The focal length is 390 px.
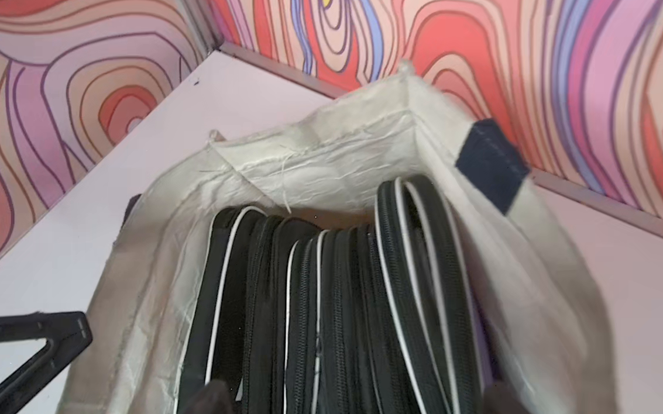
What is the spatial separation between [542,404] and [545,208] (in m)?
0.09

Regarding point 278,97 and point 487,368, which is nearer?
point 487,368

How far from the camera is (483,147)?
0.639ft

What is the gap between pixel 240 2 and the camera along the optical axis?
60.7cm

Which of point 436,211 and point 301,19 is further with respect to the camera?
point 301,19

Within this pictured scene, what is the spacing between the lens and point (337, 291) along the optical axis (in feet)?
0.85

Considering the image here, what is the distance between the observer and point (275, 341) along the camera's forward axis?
255mm

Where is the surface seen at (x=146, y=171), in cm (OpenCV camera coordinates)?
(-25.9, -4.8, 56.4)

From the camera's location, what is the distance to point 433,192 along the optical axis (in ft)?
0.82

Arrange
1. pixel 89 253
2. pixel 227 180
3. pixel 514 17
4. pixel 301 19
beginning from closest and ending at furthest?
pixel 227 180 → pixel 514 17 → pixel 89 253 → pixel 301 19

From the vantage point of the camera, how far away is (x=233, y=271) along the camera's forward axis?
278 millimetres

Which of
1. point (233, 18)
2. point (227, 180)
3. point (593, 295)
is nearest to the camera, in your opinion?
point (593, 295)

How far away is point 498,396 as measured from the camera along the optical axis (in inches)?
3.59

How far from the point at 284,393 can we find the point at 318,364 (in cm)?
2.5

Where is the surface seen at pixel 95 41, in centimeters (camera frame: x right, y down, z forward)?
(-33.7, -22.2, 56.9)

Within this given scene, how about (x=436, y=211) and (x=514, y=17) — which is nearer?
(x=436, y=211)

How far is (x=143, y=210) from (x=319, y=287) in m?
0.12

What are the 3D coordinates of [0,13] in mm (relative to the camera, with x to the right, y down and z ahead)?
(-388, -213, 470)

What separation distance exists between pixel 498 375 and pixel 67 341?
22.9 centimetres

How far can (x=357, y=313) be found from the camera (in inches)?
9.92

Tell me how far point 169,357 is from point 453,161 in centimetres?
20.9

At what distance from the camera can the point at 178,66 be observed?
69.4cm

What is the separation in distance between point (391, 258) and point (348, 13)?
1.211 feet
